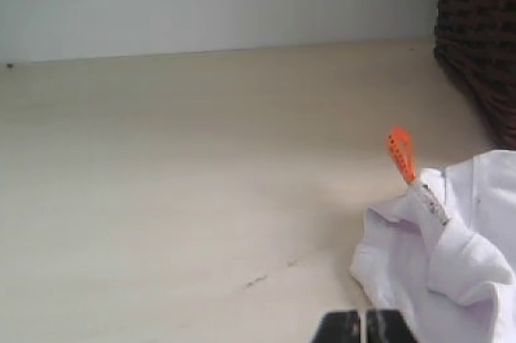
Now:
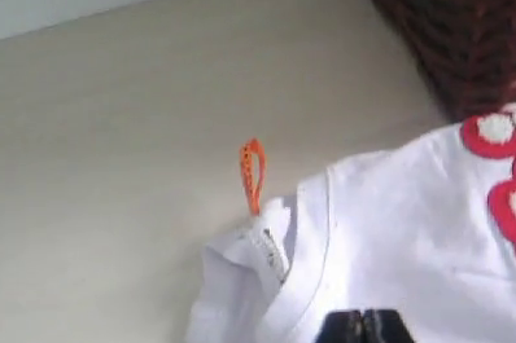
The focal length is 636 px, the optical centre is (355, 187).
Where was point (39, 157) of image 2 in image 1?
[153, 126]
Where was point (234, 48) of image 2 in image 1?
[323, 83]
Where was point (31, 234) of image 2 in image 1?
[137, 171]
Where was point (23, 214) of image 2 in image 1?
[133, 158]
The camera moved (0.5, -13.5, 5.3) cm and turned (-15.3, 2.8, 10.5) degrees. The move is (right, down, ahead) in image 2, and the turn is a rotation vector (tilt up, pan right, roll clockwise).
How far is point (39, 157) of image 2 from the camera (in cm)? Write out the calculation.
In image 1: (153, 126)
Lens distortion: small
Without the rotation = (153, 126) rotated by (15.3, -2.8, -10.5) degrees = (81, -11)
Disparity in y = -11 - 157 = -168 px
Pixels from centre = -11 - 187 = -198 px
Depth = (focal length × move down - pixels from centre × move ahead) / disparity = (636 × (-13.5) - (-198) × 5.3) / (-168) = (-8586 - (-1049.4)) / (-168) = -7536.6 / (-168) = 44.9 cm
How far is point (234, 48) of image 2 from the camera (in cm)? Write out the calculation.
In image 1: (323, 83)
Lens distortion: small
Without the rotation = (323, 83) rotated by (15.3, -2.8, -10.5) degrees = (251, -92)
Disparity in y = -92 - 48 = -140 px
Pixels from centre = -92 - 187 = -279 px
Depth = (focal length × move down - pixels from centre × move ahead) / disparity = (636 × (-13.5) - (-279) × 5.3) / (-140) = (-8586 - (-1478.7)) / (-140) = -7107.3 / (-140) = 50.8 cm
